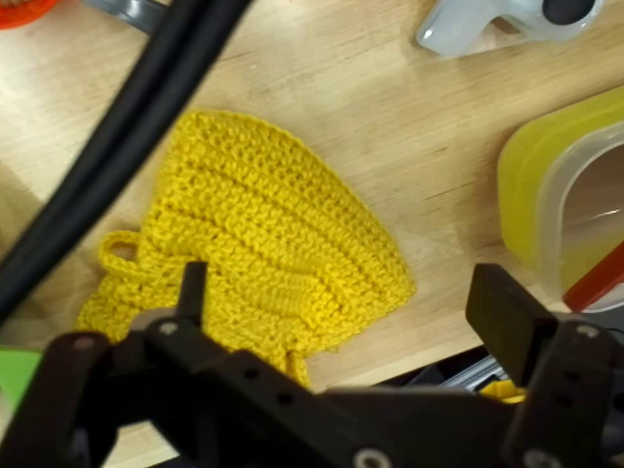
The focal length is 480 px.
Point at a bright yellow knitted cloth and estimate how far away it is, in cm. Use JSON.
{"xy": [257, 213], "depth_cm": 25.8}
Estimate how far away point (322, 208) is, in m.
0.267
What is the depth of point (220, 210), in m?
0.255
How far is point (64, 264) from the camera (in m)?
0.292
